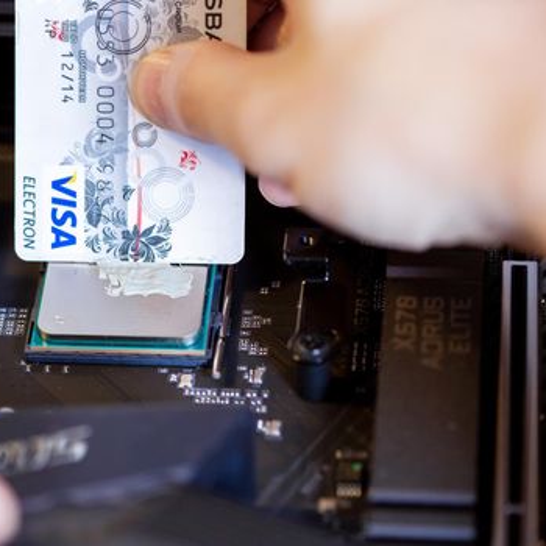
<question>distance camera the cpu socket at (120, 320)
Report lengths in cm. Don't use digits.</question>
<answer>Forty-six centimetres</answer>
